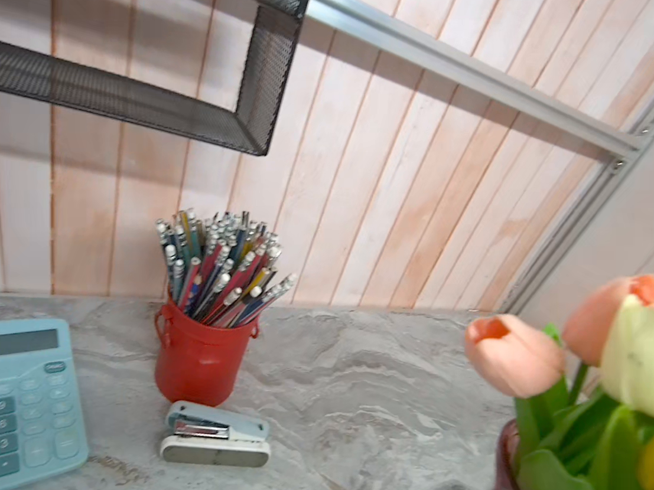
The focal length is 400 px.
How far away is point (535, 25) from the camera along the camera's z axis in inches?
22.60

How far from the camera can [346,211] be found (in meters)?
0.598

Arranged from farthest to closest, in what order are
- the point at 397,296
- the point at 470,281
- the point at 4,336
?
the point at 470,281 → the point at 397,296 → the point at 4,336

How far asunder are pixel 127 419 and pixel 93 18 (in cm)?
35.1

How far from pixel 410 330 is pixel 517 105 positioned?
0.351 meters

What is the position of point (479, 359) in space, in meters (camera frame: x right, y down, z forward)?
(0.071, 0.051, 0.186)

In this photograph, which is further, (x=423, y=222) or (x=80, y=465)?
(x=423, y=222)

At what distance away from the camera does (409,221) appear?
25.97 inches

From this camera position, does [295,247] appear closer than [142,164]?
No

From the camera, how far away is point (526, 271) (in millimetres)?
871

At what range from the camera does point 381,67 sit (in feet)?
1.681

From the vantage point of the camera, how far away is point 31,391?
33.1 cm

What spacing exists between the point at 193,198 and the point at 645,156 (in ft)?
2.545

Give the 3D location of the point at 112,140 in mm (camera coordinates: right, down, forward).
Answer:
(-228, -101, 419)

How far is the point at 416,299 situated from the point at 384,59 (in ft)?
1.359

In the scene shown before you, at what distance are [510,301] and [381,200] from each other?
46.4cm

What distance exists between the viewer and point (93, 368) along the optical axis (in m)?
0.398

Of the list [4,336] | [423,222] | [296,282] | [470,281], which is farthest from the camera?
[470,281]

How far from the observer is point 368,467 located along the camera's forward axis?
42.6 centimetres

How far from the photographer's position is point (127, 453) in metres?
0.339

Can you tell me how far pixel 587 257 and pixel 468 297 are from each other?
0.753 ft

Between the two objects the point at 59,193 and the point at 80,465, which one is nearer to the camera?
the point at 80,465

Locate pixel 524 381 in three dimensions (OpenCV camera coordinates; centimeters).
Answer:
(9.0, 5.9, 18.2)
